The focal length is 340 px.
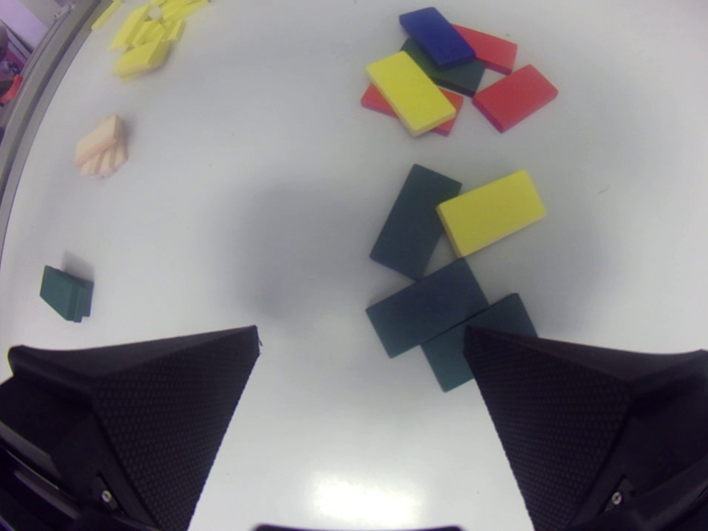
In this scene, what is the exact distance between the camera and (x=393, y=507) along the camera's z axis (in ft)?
0.38

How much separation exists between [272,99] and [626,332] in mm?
201

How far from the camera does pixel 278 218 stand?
0.14 metres

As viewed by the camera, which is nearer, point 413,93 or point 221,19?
point 413,93

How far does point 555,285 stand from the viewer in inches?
4.70

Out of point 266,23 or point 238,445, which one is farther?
point 266,23

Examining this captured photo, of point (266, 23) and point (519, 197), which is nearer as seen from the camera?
point (519, 197)

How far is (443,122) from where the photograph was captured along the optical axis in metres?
0.13

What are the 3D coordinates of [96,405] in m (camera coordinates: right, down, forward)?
(-0.041, 0.022, 0.038)

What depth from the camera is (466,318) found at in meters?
0.12

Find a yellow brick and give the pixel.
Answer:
(490, 212)

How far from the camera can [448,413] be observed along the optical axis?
0.12 metres

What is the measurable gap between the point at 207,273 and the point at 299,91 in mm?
98

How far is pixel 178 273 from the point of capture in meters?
0.14

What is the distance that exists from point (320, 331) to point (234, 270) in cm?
4.6

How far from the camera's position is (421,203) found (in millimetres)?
127

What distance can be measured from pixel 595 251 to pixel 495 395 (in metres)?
0.08

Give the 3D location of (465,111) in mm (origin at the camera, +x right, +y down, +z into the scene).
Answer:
(50, -69, 135)
